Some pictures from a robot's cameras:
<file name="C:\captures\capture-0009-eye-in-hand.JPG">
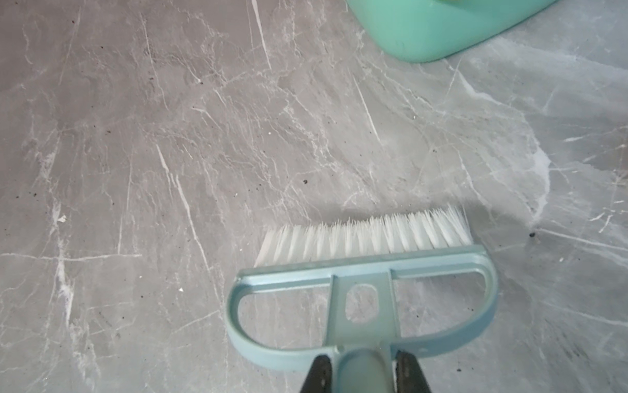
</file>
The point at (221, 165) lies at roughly 28.9 centimetres from the camera.
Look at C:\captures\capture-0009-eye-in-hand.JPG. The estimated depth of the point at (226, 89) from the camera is 31.9 centimetres.
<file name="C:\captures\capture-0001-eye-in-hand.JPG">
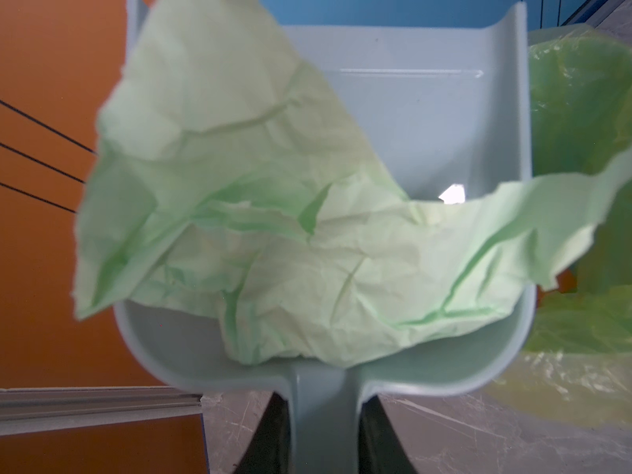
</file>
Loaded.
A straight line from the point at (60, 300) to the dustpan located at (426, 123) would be 48.4 centimetres long.
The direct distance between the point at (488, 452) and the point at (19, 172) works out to 58.3 centimetres.
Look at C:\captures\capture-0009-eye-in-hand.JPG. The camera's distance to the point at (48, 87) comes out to 40.1 centimetres.
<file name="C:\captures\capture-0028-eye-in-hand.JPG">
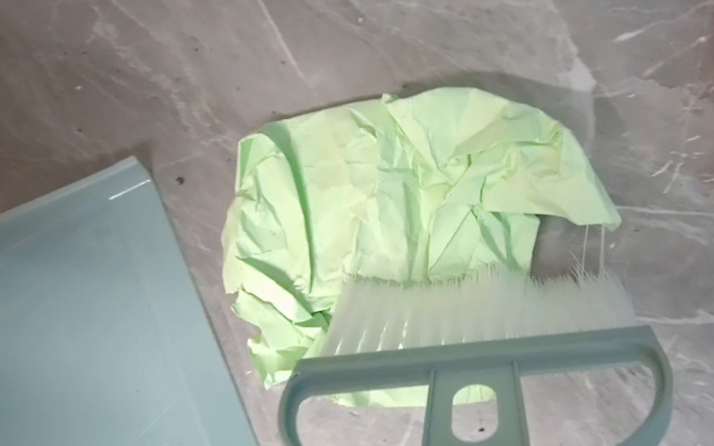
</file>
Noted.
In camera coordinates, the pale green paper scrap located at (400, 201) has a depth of 18.8 centimetres.
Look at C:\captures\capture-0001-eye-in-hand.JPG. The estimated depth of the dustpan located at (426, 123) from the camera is 9.2 centimetres.
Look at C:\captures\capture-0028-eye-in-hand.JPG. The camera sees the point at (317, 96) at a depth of 20.7 centimetres.
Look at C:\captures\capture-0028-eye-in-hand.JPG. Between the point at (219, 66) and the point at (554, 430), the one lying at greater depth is the point at (219, 66).
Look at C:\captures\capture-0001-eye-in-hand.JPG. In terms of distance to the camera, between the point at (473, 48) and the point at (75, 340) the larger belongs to the point at (75, 340).
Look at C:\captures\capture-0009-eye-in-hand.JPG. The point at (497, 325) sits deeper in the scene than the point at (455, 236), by 3.1 centimetres.
